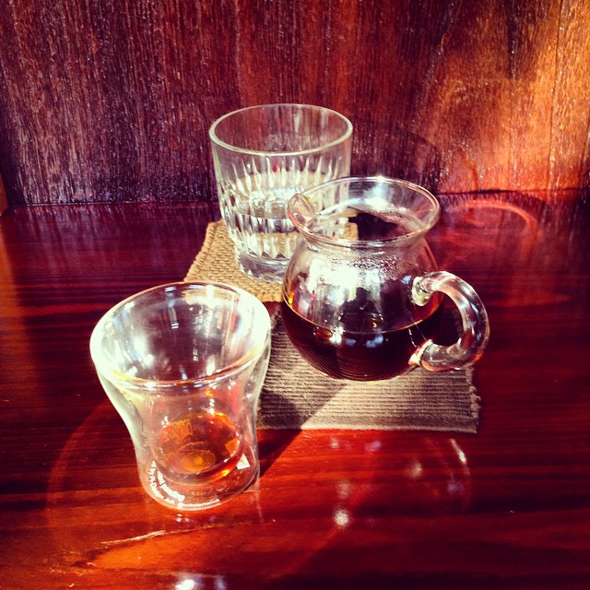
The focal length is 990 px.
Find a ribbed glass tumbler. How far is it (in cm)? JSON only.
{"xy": [274, 174], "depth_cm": 57.1}
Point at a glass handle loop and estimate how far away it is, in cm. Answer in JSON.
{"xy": [467, 317], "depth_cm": 43.1}
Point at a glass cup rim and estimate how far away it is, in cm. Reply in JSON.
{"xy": [172, 383], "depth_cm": 39.4}
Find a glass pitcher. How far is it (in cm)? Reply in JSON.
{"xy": [373, 284], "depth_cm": 45.6}
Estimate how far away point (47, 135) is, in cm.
67.0
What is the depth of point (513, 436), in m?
0.448
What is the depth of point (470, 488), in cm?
42.4
